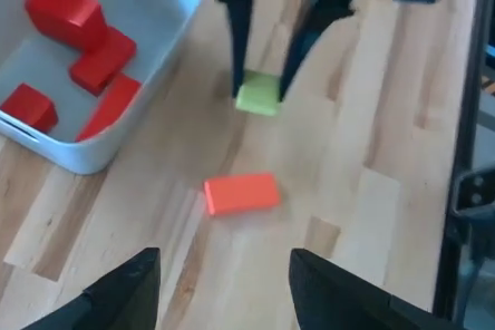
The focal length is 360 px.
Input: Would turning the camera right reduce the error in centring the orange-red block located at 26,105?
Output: No
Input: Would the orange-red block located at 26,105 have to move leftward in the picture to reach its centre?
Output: No
